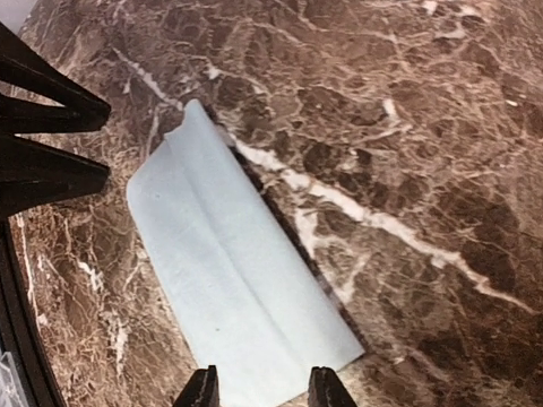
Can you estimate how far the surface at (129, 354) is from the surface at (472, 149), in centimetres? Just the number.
18.5

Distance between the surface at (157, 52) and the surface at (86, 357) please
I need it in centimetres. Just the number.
19.0

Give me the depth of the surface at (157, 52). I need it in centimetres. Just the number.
21.5

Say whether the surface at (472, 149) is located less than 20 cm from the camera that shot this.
Yes

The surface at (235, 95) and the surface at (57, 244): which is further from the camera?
surface at (57, 244)

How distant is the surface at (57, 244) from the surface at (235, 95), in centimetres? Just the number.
16.4

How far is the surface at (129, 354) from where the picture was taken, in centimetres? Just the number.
18.5

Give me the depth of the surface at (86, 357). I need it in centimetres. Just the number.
20.3

